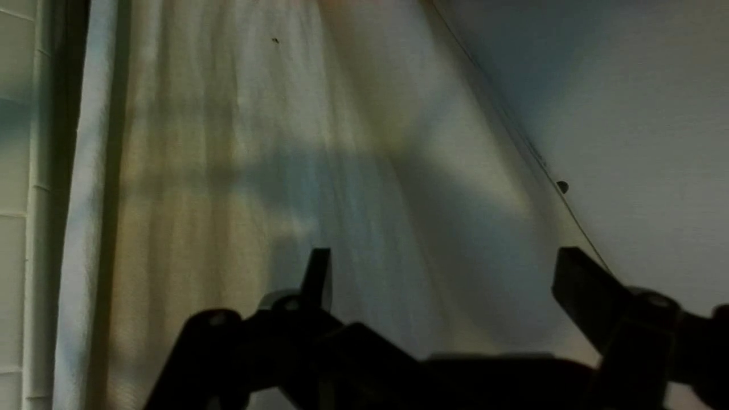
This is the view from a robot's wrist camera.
which is deeper the surface at (175, 45) or the surface at (253, 248) The surface at (175, 45)
Give an estimate of the distance between the surface at (253, 248) and the surface at (252, 164). 7.6 cm
If I drew a straight line from the surface at (184, 41) to the surface at (267, 126), how long would it be? 9.8 cm
